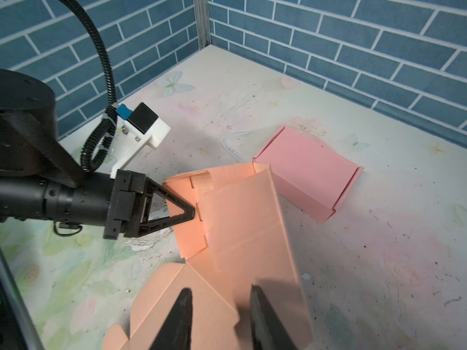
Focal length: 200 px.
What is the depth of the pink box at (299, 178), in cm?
35.6
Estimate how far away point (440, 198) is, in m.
0.34
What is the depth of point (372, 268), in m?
0.29
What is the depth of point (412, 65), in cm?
39.9
